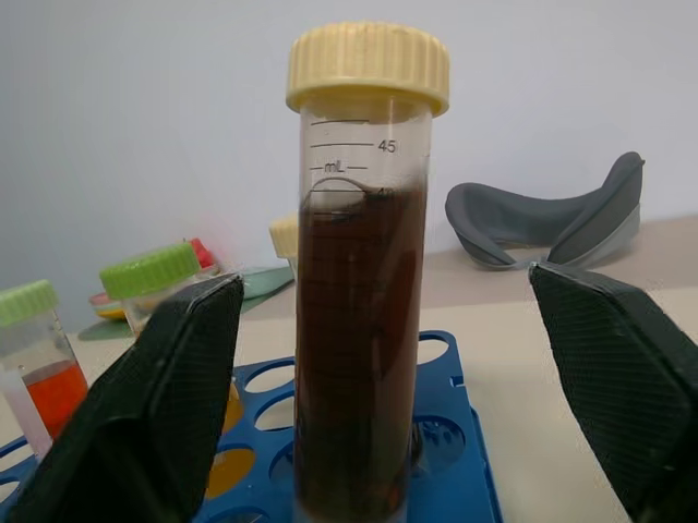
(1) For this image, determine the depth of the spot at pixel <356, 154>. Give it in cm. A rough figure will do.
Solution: It's roughly 9 centimeters from the lens.
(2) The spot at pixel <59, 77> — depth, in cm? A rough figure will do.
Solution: 78 centimeters from the camera.
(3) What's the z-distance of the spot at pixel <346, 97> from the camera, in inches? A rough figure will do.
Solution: The depth is 3 inches.
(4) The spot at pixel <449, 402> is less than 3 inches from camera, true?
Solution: No.
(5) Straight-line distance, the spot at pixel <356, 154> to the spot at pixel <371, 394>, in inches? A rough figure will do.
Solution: Estimated: 2 inches.
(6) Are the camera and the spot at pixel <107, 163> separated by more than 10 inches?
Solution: Yes.
